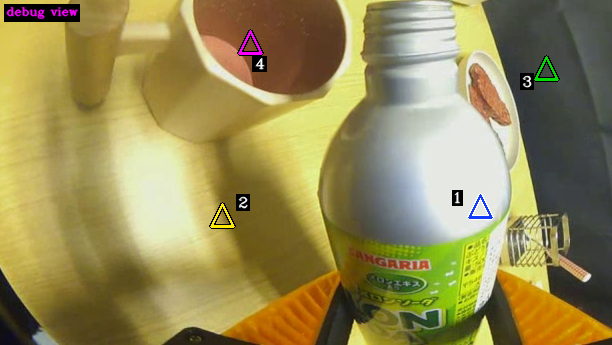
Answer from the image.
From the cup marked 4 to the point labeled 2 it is 13 centimetres.
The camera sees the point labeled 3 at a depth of 51 centimetres.
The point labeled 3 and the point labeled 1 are 67 centimetres apart.
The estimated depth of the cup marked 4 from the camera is 21 centimetres.
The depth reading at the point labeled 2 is 22 centimetres.
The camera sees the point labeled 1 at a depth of 8 centimetres.
